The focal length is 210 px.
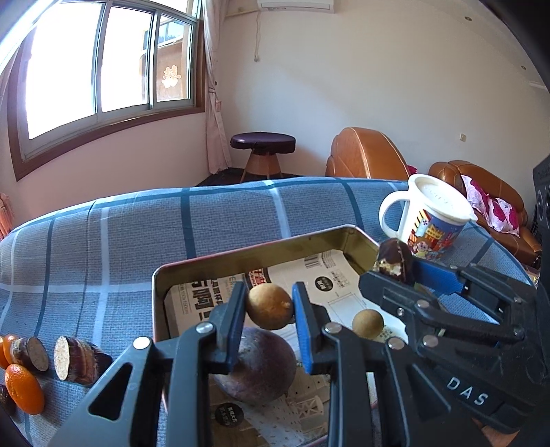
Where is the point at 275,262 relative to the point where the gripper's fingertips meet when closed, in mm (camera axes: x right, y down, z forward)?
(7, -8, 73)

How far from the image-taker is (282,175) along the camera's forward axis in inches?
83.03

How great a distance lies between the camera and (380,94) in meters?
1.62

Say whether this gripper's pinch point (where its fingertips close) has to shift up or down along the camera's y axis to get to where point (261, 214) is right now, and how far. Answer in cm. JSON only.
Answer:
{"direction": "up", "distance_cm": 5.8}

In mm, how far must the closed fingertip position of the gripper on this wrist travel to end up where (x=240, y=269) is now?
64

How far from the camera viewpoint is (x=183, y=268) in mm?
160

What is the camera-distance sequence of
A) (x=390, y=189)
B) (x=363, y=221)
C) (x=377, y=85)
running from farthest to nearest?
1. (x=377, y=85)
2. (x=390, y=189)
3. (x=363, y=221)

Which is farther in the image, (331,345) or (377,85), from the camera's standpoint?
(377,85)

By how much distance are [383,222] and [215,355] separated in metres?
0.25

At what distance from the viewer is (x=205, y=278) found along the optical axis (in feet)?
0.59

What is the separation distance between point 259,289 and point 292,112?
2.32 m

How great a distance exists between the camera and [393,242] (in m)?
0.12

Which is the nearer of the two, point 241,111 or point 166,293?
point 166,293

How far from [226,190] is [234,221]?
0.04m

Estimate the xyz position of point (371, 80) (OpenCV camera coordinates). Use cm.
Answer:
(107.3, -161.6, 156.2)

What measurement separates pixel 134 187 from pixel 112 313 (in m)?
1.41

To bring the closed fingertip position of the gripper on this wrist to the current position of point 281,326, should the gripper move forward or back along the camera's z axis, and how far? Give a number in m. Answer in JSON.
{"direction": "back", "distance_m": 0.024}

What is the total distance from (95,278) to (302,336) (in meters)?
0.23

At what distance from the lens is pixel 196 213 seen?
21.8 cm

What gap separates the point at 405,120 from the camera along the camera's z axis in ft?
5.57

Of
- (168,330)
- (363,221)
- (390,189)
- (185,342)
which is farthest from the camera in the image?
(390,189)

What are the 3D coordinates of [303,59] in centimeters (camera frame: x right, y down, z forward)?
(35.9, -183.2, 159.7)

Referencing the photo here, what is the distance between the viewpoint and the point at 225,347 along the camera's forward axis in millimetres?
72

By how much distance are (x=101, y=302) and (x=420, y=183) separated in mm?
398

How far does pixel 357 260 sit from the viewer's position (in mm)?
224

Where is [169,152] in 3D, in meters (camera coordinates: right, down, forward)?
(-0.833, -0.693, 1.521)
